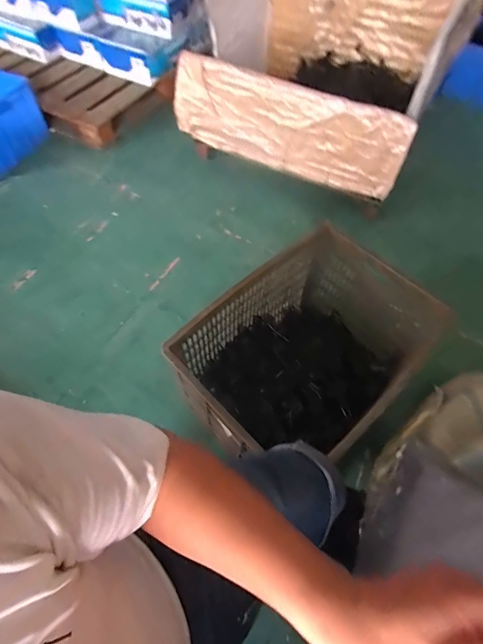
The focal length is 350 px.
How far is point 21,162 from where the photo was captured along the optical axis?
174.6 centimetres

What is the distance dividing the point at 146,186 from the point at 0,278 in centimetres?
87.6

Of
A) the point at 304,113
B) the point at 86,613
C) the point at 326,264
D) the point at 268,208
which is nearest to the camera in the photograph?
the point at 86,613

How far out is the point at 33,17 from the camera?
6.217 feet

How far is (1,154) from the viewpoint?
1.668 meters

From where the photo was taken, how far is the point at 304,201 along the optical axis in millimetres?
2192

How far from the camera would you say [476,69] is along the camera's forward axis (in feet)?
6.676

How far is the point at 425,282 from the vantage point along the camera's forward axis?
241.7 centimetres

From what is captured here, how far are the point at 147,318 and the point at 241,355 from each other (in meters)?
0.471

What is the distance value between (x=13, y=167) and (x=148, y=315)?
3.582 feet

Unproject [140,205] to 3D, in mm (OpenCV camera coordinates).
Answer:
(-581, -669, 2020)

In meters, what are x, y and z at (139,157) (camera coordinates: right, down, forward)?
(-0.535, -0.863, 1.851)

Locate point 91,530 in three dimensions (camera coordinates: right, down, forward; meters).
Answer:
(-0.102, 0.140, 0.238)

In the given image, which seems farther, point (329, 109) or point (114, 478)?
point (329, 109)

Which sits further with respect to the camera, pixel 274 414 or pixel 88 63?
pixel 88 63

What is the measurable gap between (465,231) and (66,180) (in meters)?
2.500

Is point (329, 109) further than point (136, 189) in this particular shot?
No

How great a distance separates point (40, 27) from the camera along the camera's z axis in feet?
5.998

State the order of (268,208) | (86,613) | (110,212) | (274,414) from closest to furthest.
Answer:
(86,613), (274,414), (110,212), (268,208)

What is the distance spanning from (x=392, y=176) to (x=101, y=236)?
152.4cm

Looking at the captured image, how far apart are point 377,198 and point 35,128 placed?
163.0 cm

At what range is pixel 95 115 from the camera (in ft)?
6.204

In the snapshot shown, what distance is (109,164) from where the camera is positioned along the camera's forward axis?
181.9 cm
